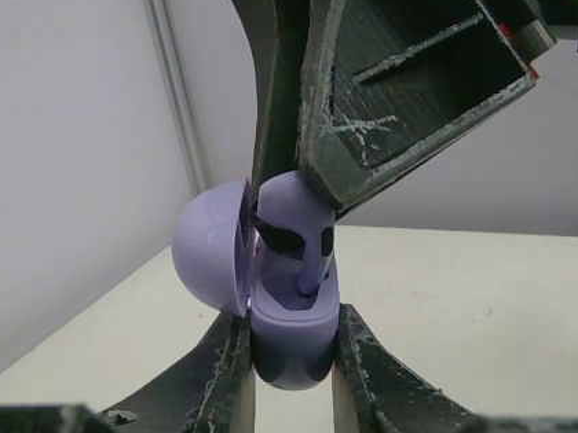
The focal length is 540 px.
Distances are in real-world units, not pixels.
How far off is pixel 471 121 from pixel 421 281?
22.41 inches

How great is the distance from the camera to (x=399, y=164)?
0.123m

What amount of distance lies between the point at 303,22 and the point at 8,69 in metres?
0.643

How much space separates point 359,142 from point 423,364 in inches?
18.27

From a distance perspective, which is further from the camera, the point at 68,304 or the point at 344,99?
the point at 68,304

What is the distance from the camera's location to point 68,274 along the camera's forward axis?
76.7cm

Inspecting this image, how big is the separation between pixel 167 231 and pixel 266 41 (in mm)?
819

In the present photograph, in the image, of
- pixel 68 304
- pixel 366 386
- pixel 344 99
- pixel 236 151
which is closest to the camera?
pixel 366 386

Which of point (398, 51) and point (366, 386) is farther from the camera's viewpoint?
point (398, 51)

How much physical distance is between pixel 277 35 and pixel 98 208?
0.718 meters

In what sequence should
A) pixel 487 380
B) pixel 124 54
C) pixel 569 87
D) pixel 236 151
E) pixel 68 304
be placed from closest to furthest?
pixel 487 380 → pixel 569 87 → pixel 68 304 → pixel 124 54 → pixel 236 151

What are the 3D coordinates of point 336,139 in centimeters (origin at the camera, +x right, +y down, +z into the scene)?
(1.0, -1.6, 11.6)

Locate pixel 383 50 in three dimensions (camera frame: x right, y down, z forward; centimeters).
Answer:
(2.4, -4.3, 14.1)

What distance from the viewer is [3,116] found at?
0.680 meters

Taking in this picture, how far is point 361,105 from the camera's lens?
4.97 inches

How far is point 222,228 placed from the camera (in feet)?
0.392

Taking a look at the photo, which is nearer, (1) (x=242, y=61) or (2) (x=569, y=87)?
(2) (x=569, y=87)

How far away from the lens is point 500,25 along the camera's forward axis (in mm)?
160

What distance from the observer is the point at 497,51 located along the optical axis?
0.149 meters

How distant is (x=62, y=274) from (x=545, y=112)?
0.698m

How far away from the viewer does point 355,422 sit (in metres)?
0.070

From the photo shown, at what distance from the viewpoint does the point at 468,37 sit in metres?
0.151

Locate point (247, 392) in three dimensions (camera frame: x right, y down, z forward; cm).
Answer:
(-0.8, 3.4, 10.1)
